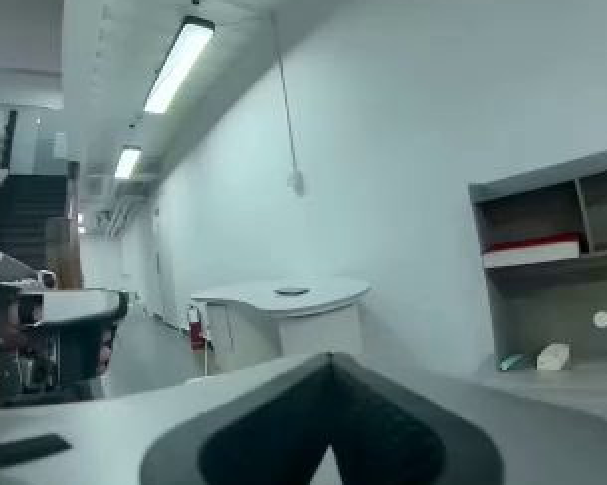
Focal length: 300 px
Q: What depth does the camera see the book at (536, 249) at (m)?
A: 0.656 meters.
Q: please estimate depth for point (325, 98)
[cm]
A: 143.1 centimeters.
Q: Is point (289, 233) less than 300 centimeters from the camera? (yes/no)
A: Yes.
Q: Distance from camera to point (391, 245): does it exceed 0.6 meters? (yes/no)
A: Yes.
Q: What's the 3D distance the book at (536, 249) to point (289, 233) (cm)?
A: 133.5 centimeters.
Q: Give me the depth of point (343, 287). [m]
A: 1.121 meters.
